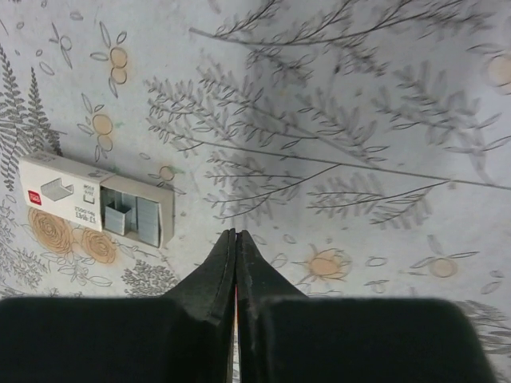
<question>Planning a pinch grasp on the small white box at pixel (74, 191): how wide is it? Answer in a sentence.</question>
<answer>The small white box at pixel (74, 191) is approximately 1.3 inches in width.</answer>
